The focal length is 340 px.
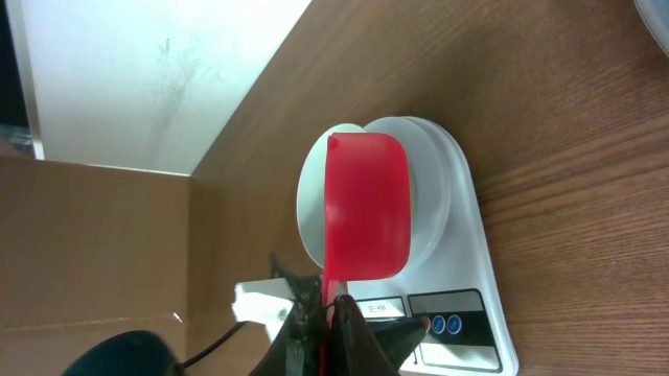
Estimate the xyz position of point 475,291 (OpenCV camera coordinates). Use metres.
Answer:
(0.101, 0.074, 0.238)

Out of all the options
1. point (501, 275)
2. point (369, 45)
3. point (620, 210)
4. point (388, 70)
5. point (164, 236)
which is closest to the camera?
point (620, 210)

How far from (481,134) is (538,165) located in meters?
0.05

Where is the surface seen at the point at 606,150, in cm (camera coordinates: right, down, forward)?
(16.6, -2.2, 20.3)

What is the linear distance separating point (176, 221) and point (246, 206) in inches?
17.76

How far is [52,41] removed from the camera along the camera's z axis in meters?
0.56

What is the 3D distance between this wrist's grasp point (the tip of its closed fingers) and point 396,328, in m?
0.17

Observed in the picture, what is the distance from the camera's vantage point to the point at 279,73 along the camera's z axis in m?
0.60

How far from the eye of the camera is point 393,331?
0.794 ft

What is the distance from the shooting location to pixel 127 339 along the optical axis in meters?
0.18

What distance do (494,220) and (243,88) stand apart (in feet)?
1.98

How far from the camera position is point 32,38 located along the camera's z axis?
54.7 centimetres

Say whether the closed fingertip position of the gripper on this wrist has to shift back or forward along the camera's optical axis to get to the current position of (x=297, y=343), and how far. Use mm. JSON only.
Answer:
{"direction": "back", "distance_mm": 28}

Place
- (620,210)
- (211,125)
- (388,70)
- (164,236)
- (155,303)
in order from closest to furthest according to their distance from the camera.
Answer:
(620,210) → (388,70) → (211,125) → (155,303) → (164,236)

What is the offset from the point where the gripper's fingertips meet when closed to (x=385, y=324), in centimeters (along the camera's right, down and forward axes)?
(4.0, 6.6, 15.5)

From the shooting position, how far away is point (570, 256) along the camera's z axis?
212 millimetres

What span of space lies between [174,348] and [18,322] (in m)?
0.33

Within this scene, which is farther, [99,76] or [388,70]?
[99,76]

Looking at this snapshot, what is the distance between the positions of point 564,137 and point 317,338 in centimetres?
22.4

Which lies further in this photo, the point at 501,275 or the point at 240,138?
the point at 240,138

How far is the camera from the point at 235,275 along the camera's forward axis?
0.66 metres

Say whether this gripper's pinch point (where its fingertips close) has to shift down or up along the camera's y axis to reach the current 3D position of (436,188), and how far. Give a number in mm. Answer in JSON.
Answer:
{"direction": "up", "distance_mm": 34}

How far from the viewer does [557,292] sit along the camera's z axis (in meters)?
0.22

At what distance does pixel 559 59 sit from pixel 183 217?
100.0cm

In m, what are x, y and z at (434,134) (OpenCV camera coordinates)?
(0.083, -0.043, 0.275)

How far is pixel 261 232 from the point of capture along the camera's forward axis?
0.59 m

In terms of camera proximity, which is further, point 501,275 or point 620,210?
point 501,275
